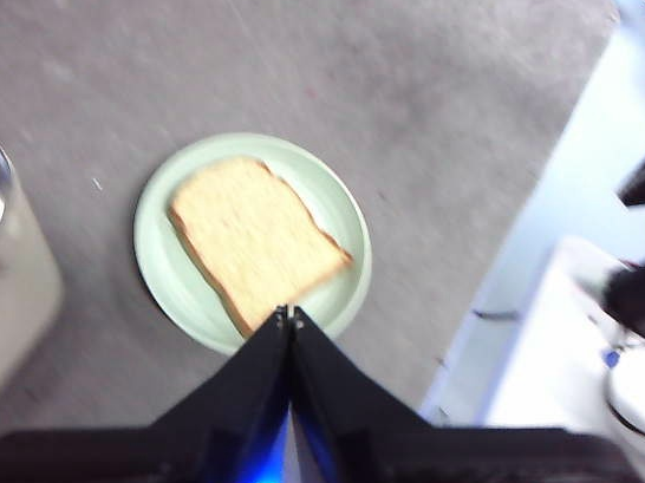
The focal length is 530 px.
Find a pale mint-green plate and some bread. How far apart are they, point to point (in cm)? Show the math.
Pale mint-green plate: at (178, 286), depth ≈ 44.0 cm
Bread: at (252, 236), depth ≈ 46.5 cm
Offset across the image ≈ 7.1 cm
Depth offset = 46.5 - 44.0 = 2.5 cm
Straight-line distance = √(offset across the image² + depth offset²) = √(7.1² + 2.5²) = 7.5 cm
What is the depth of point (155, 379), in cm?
41.2
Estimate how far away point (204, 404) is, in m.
0.084
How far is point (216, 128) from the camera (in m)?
0.522
